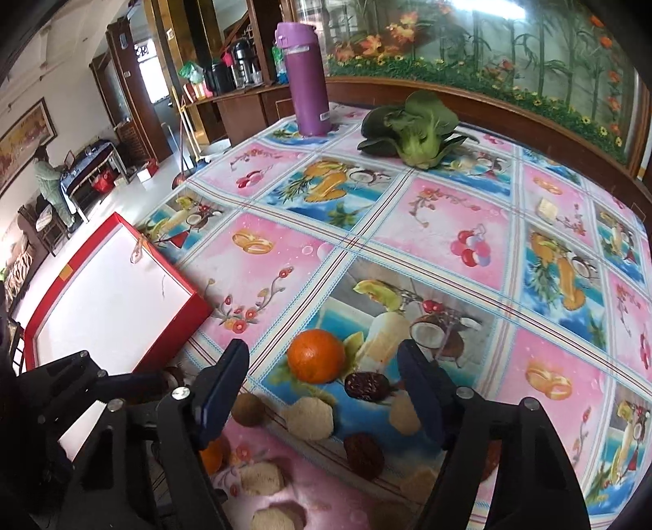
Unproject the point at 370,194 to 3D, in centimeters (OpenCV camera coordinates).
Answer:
(5.2, -8.8, 26.0)

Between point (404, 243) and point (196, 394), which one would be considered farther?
point (404, 243)

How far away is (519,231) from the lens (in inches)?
7.94

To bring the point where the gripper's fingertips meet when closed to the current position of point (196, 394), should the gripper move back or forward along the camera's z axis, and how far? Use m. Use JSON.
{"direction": "back", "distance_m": 0.058}

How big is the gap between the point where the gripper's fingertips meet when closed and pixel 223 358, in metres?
0.054

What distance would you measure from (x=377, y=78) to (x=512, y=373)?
124.7 centimetres

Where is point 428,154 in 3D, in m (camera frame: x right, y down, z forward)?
(0.127, -0.146, 0.258)

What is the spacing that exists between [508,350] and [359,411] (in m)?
0.114

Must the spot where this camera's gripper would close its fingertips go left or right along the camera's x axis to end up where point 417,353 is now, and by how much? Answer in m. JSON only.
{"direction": "right", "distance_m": 0.037}

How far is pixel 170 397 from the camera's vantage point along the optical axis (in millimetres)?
67

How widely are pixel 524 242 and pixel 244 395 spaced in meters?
0.277

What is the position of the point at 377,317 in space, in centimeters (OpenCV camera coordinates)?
(3.8, 2.9, 17.1)

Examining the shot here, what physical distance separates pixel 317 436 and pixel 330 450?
1.7 centimetres

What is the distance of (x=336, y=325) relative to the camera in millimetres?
172

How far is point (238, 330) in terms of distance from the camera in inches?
7.04

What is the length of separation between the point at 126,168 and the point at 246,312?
163.88 inches

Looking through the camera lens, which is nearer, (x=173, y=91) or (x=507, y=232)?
(x=507, y=232)

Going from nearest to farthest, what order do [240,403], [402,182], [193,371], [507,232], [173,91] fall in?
[240,403], [193,371], [507,232], [402,182], [173,91]

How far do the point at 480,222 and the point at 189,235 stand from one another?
1.051ft

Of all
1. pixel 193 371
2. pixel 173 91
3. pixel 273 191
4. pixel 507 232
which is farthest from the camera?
pixel 173 91

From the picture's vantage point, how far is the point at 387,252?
0.206 meters

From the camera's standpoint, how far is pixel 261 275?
20.9 cm

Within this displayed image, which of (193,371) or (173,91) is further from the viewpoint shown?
(173,91)

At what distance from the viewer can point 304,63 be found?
29.0 cm

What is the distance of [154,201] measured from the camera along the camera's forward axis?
1972 mm

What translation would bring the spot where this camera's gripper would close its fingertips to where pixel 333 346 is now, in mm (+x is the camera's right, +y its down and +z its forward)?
(5, 3, 6)

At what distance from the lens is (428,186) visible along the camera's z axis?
25.9 centimetres
